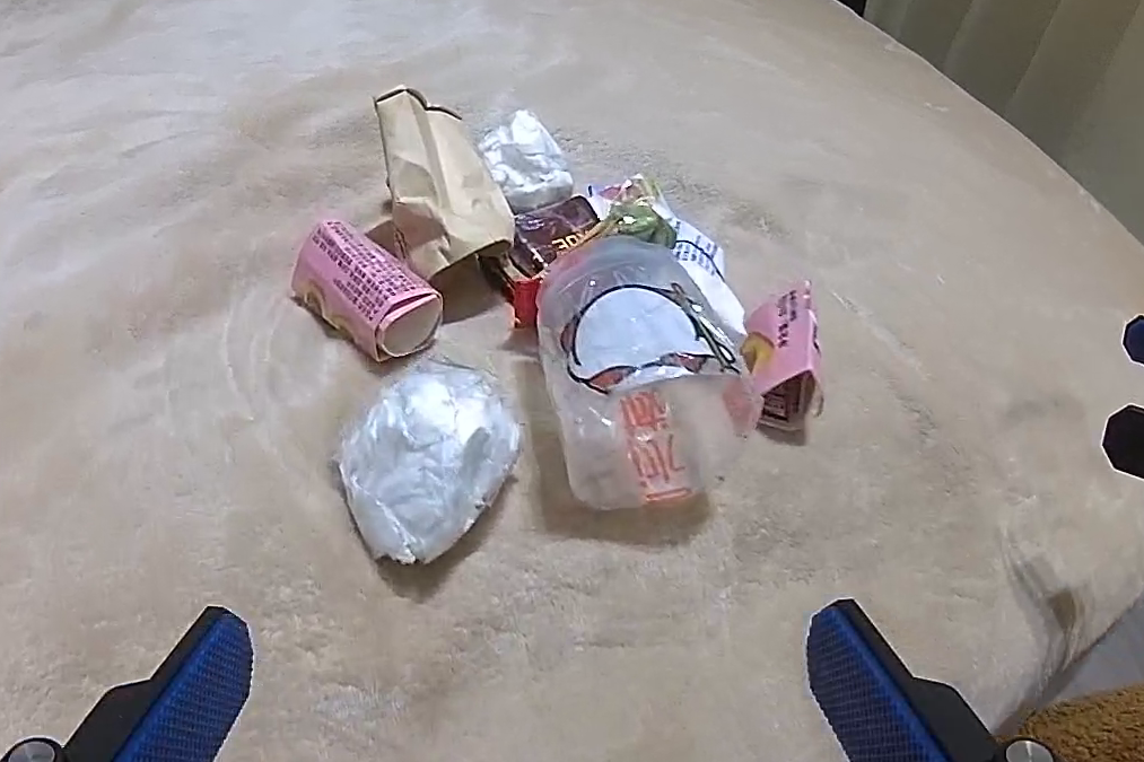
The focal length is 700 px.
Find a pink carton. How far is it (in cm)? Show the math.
Position in the image: (367, 288)
Endpoints: (338, 330), (395, 256)
Span in the image = √((395 - 338)² + (330 - 256)²) = 93 px
True span ≈ 3.6 cm
Distance from the camera = focal length · true span / span in the image = 700 · 3.6 / 93 = 27.1 cm
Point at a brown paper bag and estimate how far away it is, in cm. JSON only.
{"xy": [440, 192], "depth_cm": 27.4}
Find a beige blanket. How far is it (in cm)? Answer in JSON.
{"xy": [79, 235], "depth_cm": 26.7}
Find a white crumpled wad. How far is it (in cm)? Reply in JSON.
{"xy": [426, 461], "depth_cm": 20.1}
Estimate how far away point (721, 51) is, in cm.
60.0
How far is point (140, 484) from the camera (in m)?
0.199
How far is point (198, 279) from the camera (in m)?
0.266
